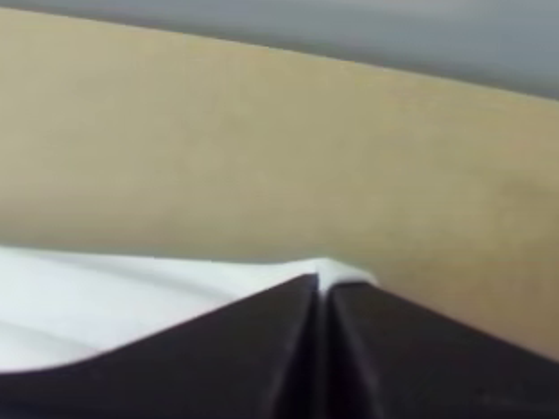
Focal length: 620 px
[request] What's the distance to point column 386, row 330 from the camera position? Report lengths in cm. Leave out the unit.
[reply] 7.0
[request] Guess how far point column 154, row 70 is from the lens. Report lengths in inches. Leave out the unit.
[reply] 10.0
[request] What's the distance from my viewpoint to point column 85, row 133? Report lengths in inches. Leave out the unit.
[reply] 9.7
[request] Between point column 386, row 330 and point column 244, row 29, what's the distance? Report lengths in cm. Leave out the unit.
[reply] 26.1
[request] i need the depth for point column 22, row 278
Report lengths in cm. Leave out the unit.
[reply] 21.2
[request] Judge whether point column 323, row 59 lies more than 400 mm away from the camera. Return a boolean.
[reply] False
